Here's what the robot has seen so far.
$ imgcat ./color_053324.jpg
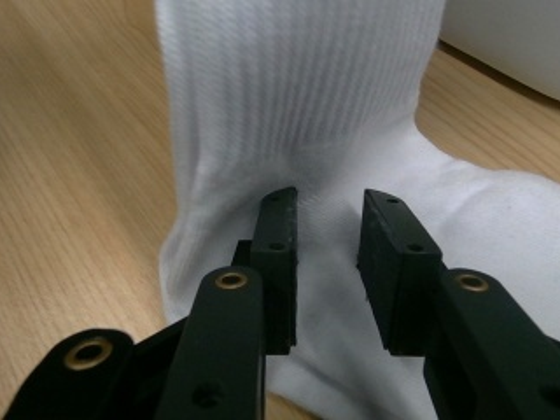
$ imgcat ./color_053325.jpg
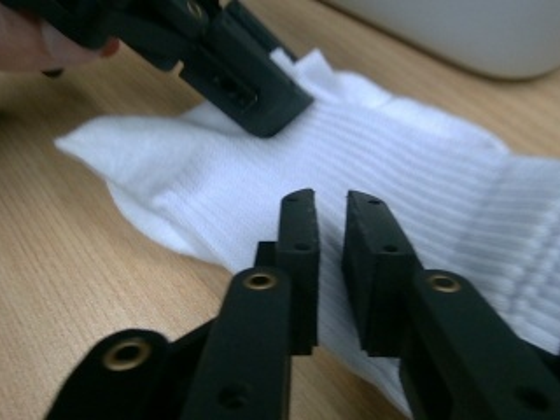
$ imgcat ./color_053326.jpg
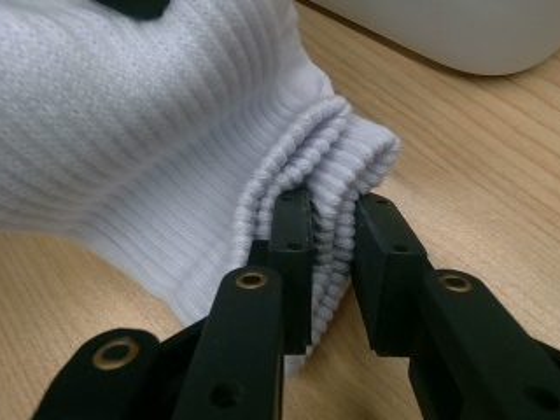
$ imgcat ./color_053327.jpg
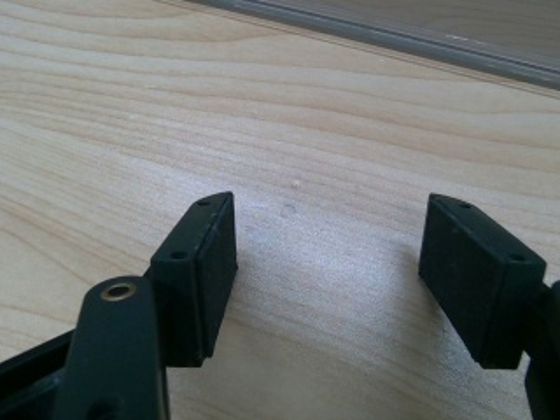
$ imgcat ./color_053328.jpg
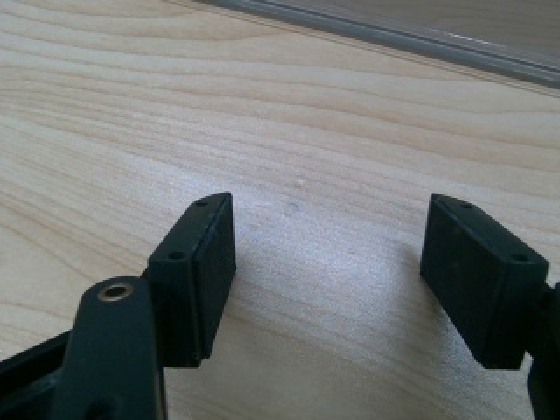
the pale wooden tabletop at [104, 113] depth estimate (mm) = 142
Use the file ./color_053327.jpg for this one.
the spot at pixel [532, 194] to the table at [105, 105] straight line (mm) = 153
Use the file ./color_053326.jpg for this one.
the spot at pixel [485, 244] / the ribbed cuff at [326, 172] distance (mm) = 56
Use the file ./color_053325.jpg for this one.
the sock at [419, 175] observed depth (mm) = 117
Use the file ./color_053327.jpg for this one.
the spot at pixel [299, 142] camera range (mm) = 133
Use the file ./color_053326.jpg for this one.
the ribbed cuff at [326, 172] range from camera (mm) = 98
